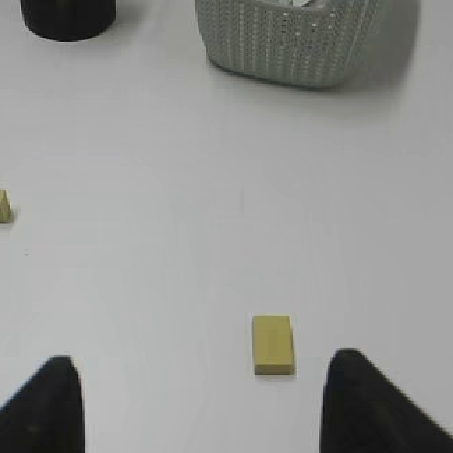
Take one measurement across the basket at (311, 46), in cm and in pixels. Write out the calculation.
True size ~ 13.2 cm
Opposite edges: (198, 21), (381, 21)
Size in pixels = 381 - 198 = 183 px
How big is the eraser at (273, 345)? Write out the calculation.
True size ~ 3.2 cm
Opposite edges: (272, 316), (274, 373)
Size in pixels = sqrt((274 - 272)**2 + (373 - 316)**2) = 57 px
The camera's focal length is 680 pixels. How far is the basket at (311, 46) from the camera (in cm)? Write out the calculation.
Depth = focal length * true size / size in pixels = 680 * 13.2 / 183 = 49.0 cm
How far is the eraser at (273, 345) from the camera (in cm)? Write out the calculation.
Depth = focal length * true size / size in pixels = 680 * 3.2 / 57 = 38.2 cm
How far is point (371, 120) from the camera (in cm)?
50.5
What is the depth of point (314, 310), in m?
0.401
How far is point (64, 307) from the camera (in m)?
0.398
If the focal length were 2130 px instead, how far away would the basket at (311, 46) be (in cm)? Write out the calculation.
Depth = focal length * true size / size in pixels = 2130 * 13.2 / 183 = 153.6 cm
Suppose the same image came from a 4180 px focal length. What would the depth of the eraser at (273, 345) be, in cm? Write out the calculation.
Depth = focal length * true size / size in pixels = 4180 * 3.2 / 57 = 234.7 cm
